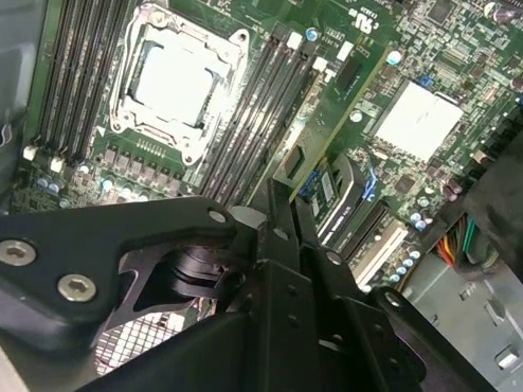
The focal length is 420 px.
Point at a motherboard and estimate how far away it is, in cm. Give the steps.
Pixel: (205, 123)
Opposite edges: (38, 55), (490, 156)
Apparent size = √((490 - 38)² + (156 - 55)²) = 463 px
True size ≈ 32.0 cm
Distance from the camera = focal length × true size / apparent size = 420 × 32.0 / 463 = 29.0 cm
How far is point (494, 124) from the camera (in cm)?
29.0
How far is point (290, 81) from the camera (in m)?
0.28
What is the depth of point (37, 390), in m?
0.06
